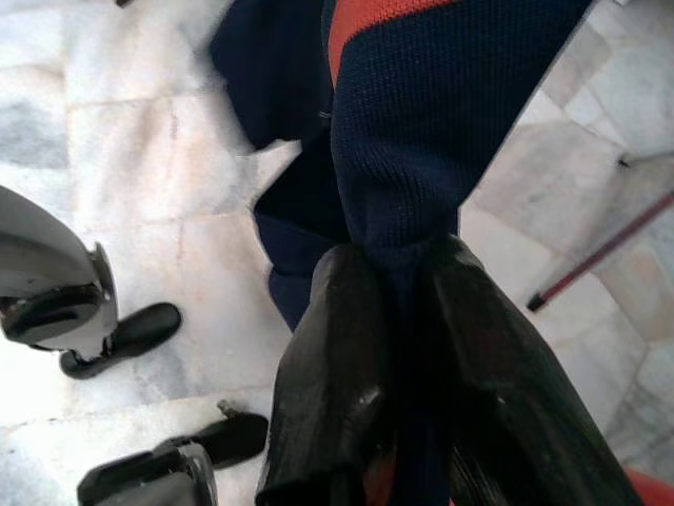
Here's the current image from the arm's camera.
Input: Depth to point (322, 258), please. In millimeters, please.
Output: About 75mm
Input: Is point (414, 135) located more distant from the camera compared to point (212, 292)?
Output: No
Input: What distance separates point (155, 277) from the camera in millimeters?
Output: About 688mm
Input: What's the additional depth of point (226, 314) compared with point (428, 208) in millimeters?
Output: About 622mm
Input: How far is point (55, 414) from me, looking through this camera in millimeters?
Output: About 618mm
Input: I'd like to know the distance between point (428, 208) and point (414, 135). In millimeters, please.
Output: About 12mm
